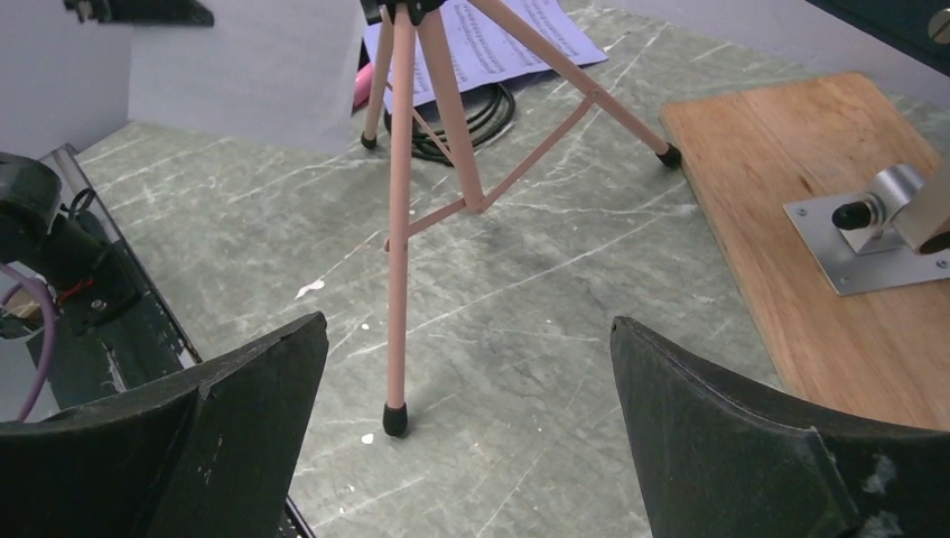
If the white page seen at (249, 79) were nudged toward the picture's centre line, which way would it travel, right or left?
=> Right
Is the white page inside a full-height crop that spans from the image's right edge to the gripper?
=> No
